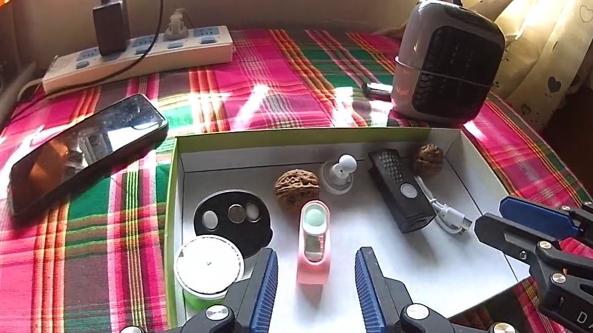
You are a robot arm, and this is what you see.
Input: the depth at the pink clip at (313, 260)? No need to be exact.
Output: Approximately 0.15 meters.
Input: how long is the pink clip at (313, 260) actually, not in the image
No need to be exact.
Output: Roughly 0.05 meters at its longest.
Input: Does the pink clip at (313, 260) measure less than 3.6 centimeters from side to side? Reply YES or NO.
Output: YES
